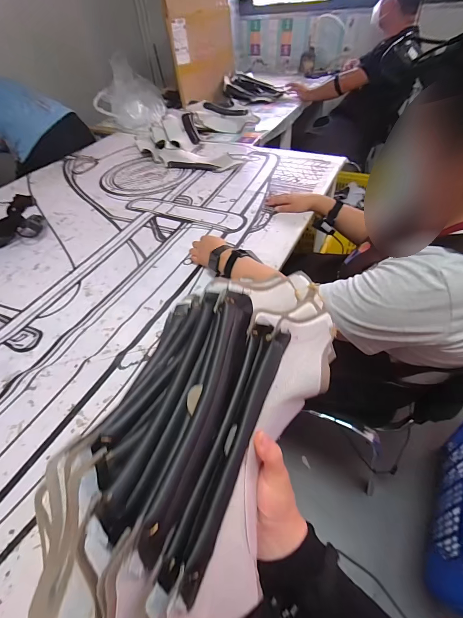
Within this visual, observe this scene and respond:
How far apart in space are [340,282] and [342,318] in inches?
2.89

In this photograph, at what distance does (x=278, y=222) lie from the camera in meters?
0.901

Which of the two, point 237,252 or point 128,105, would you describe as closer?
point 237,252

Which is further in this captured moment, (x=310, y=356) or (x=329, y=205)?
(x=329, y=205)

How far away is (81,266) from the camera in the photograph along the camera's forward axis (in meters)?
0.817

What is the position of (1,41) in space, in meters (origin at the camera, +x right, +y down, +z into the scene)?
(-1.398, -1.627, 1.832)

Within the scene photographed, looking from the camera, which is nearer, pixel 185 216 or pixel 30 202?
pixel 185 216

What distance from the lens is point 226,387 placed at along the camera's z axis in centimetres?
27.9

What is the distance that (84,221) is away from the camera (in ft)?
3.242

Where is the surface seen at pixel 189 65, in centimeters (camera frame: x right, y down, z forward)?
(-22.4, -129.5, 160.0)

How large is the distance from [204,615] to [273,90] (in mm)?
2078

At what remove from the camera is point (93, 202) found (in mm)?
1071

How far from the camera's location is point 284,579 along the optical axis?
330 millimetres

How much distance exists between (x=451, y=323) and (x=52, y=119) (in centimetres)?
174.2

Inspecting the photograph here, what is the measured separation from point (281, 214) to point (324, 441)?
3.612 ft

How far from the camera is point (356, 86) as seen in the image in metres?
1.484

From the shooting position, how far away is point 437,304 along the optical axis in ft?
1.553

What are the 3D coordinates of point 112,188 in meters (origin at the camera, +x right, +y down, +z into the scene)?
(-0.445, -0.451, 1.131)

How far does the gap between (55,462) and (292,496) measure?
250 mm

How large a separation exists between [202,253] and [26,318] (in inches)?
17.28

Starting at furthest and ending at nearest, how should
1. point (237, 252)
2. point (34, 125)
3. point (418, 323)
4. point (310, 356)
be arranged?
point (34, 125) > point (237, 252) > point (418, 323) > point (310, 356)

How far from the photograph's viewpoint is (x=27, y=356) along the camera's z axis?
629mm

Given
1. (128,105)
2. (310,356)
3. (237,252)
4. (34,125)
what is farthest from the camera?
(128,105)
